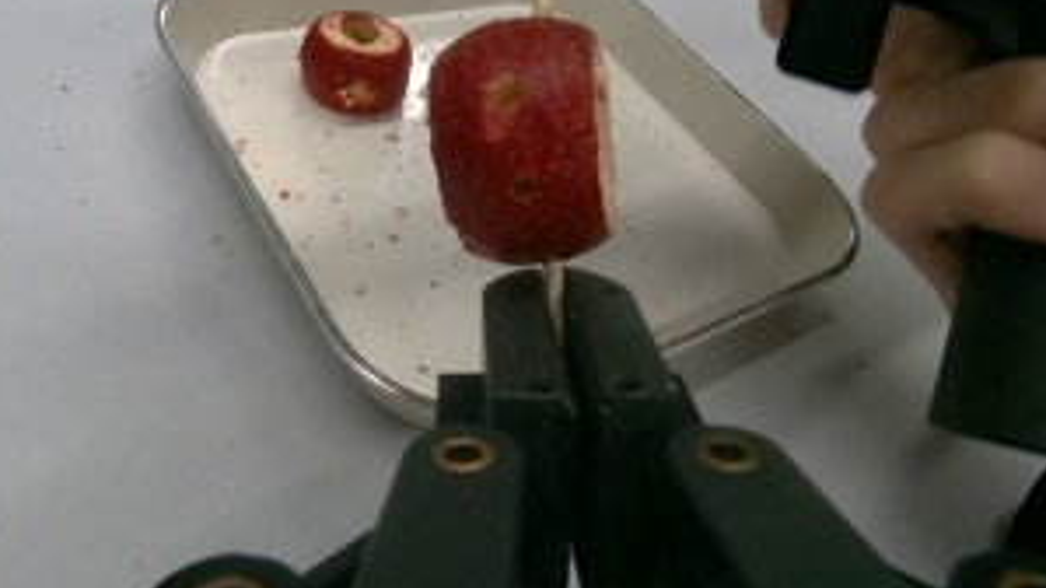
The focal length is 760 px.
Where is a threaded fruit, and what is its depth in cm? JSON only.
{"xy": [526, 138], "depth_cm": 8.1}
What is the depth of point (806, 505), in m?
0.062
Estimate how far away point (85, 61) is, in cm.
19.5
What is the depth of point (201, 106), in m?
0.169
